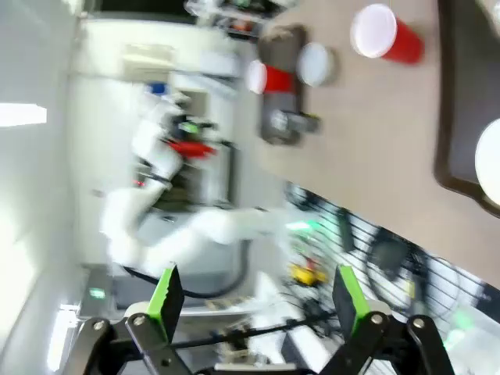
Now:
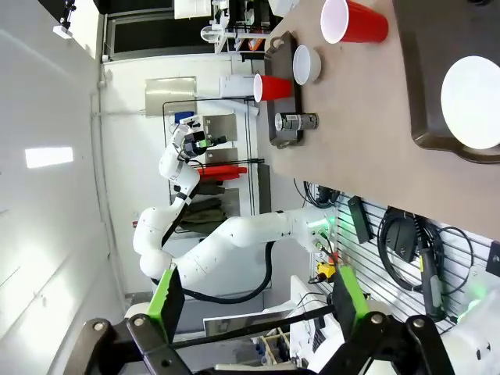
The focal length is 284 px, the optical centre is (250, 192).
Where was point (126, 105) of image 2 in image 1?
[99, 67]
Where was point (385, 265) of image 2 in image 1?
[366, 280]
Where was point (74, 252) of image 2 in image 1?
[34, 221]
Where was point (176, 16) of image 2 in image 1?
out of view
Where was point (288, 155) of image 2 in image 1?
[278, 153]
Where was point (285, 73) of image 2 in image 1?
[285, 65]
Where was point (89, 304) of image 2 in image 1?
[48, 273]
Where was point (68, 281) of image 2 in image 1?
[30, 249]
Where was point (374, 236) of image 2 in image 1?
[358, 249]
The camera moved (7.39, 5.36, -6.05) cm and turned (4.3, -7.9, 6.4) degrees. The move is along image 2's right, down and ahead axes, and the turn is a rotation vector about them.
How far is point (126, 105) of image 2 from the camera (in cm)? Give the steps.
Same point in image 1: (99, 67)
Lens distortion: too large to triangulate
Depth by eye ≈ 406.4 cm
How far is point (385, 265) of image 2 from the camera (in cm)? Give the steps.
Same point in image 1: (366, 280)
Lens distortion: too large to triangulate
Depth by eye ≈ 72.6 cm
